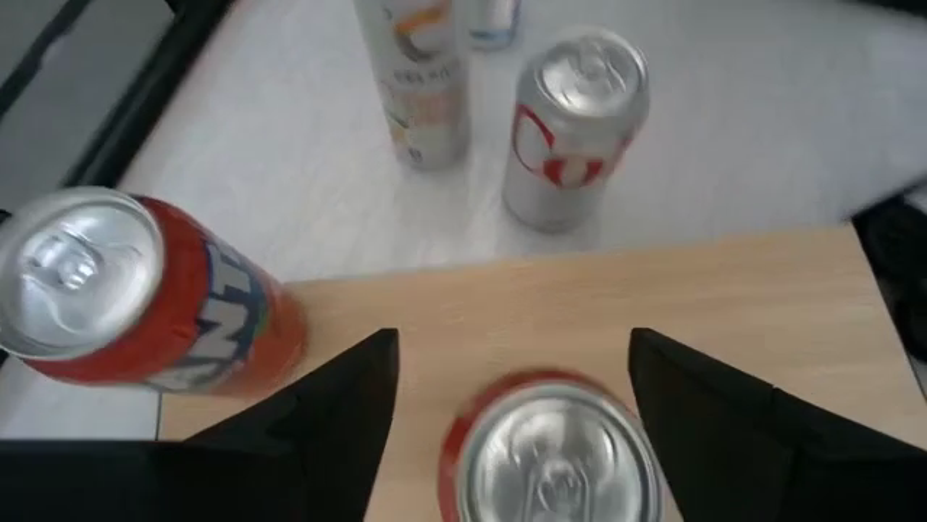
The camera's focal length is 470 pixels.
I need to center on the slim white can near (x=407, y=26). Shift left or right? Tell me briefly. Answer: Left, that's it.
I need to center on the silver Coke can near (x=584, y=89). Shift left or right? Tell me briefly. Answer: Right, that's it.
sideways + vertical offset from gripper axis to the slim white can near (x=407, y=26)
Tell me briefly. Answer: It's 3.8 centimeters left and 8.5 centimeters up.
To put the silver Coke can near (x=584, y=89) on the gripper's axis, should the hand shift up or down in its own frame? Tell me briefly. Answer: The gripper should go up.
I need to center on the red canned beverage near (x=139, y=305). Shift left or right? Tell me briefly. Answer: Left, that's it.
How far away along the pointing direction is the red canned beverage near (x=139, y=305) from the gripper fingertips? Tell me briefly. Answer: Approx. 3.1 centimeters.
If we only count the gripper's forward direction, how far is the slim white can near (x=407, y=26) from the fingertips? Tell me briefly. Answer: 14.3 centimeters forward.
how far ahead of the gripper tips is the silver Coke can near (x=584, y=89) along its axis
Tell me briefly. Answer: The silver Coke can near (x=584, y=89): 13.6 centimeters.
